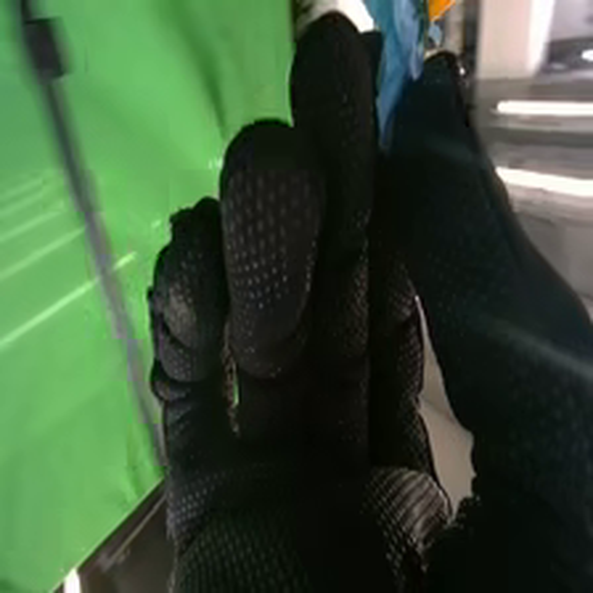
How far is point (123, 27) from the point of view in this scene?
3.182 ft

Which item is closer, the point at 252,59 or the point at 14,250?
the point at 14,250

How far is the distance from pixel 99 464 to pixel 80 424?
11.8 centimetres

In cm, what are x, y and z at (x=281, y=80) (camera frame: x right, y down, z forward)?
(-8.0, -55.3, 137.0)

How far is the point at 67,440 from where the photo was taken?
1.022 metres

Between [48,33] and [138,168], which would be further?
[138,168]

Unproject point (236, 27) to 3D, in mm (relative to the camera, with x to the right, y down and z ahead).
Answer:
(-254, -609, 1207)

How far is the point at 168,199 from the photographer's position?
3.773ft

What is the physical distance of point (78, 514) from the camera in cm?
107.5

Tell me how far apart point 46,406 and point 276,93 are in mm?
1093

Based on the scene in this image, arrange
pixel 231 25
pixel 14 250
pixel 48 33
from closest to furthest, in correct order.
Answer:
pixel 48 33, pixel 14 250, pixel 231 25

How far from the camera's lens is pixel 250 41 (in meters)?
1.248

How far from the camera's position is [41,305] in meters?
0.925

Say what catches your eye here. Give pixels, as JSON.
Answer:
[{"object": "blue-petalled flower", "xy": [395, 51]}]

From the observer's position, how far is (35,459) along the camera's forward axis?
0.965m

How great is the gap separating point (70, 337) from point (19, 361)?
126mm

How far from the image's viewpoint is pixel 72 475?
3.434ft

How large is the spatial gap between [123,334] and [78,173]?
113 mm
